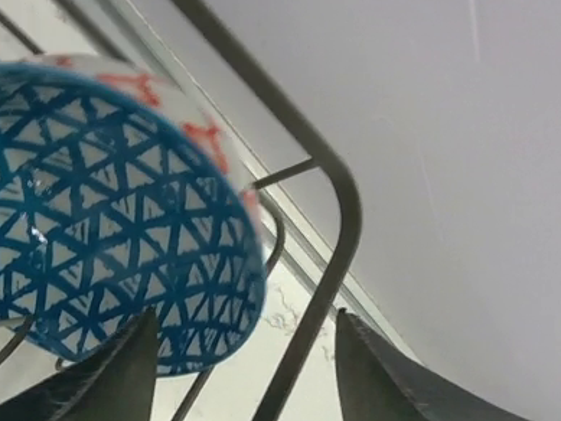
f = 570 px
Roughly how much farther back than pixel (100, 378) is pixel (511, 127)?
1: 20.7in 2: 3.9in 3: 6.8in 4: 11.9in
3: 6.8in
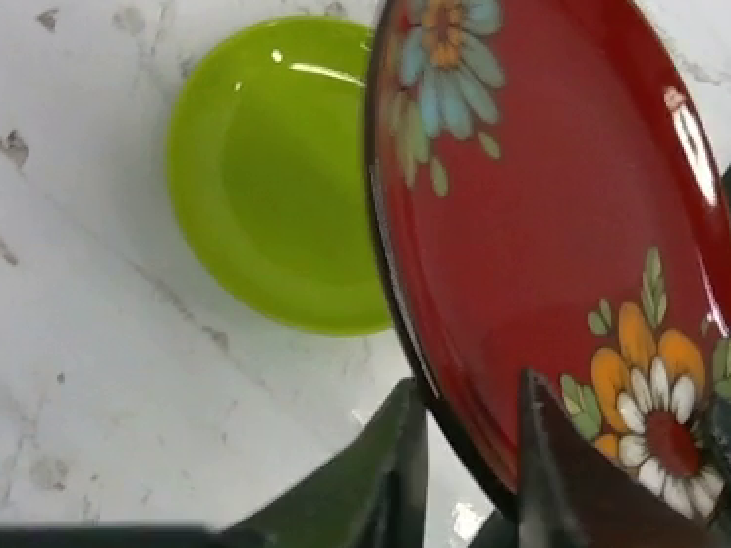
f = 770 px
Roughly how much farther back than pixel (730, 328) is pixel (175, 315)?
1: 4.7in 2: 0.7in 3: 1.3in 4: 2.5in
1: 4.7in
